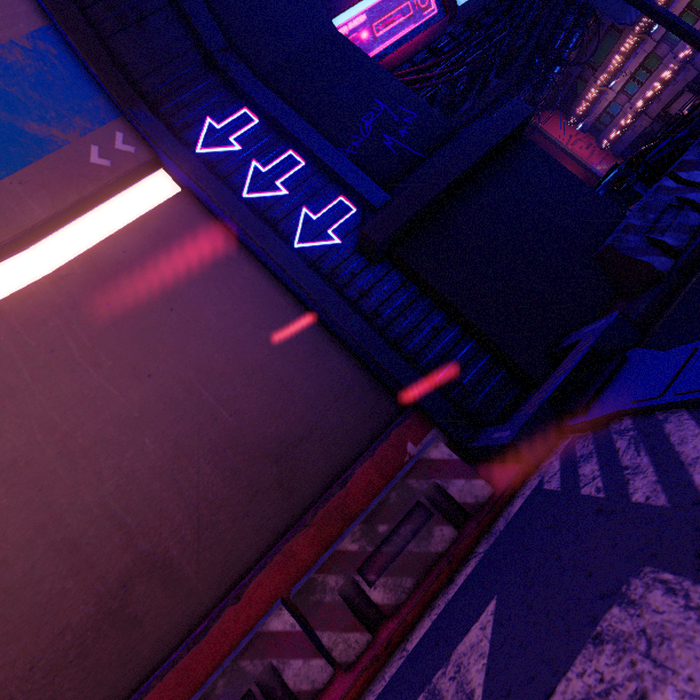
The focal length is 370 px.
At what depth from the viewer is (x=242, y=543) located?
569cm

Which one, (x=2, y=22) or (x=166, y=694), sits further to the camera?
(x=2, y=22)

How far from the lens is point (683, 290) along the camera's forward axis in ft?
16.2

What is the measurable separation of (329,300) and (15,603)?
6148 mm

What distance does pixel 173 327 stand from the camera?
670 cm

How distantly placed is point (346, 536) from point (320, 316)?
3722 millimetres

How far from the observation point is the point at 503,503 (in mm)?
4137

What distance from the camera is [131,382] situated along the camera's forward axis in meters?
6.32

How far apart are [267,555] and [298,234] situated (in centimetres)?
542

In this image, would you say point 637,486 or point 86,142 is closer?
point 637,486

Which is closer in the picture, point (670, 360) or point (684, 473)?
point (684, 473)

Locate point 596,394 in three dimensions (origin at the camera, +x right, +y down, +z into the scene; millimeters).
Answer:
(2823, 511, 4188)

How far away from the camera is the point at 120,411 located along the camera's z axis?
612 cm

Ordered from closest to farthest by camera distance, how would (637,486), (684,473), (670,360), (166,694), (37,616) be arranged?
(684,473) < (637,486) < (670,360) < (166,694) < (37,616)

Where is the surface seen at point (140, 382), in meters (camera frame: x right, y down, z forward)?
(-3.62, 0.55, 6.35)

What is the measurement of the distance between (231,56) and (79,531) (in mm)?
9019

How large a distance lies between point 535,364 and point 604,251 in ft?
6.58

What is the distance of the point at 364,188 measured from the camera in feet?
22.8

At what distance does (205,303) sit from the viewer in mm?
6903

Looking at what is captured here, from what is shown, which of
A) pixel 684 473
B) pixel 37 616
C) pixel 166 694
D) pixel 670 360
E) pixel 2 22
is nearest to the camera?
pixel 684 473

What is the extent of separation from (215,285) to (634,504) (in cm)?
679

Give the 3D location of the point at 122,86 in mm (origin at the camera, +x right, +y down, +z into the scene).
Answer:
(-4221, -4878, 6826)

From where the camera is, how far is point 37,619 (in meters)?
4.98
